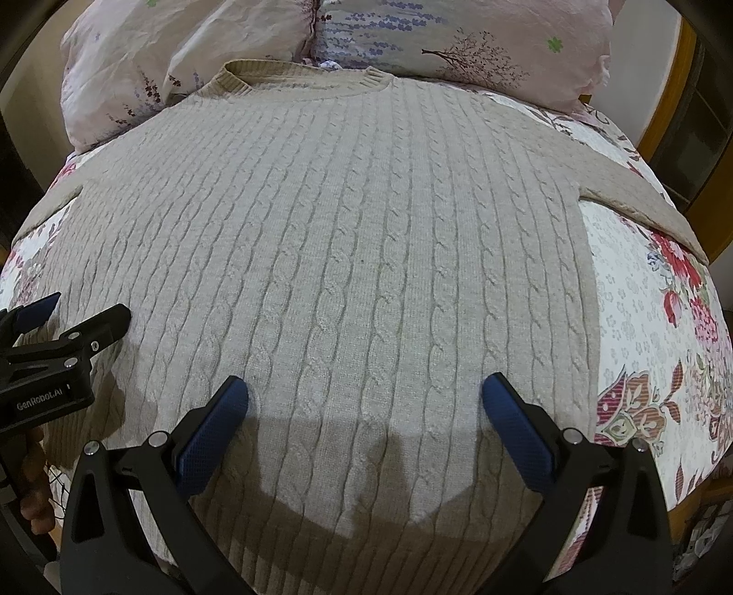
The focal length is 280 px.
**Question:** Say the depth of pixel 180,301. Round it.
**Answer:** 13 cm

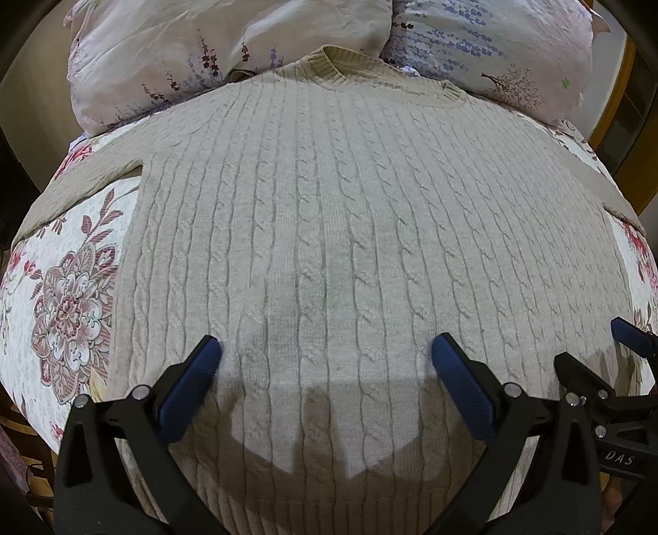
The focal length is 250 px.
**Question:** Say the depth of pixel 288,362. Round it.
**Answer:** 11 cm

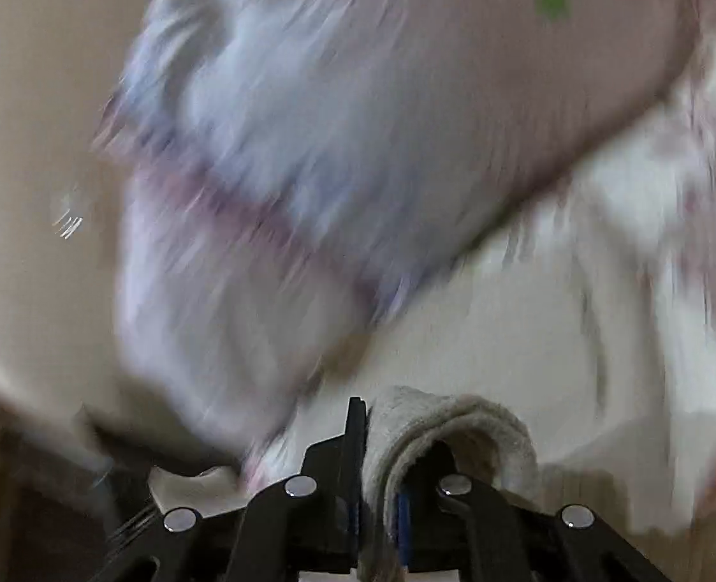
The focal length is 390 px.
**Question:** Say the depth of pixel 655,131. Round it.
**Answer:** 18 cm

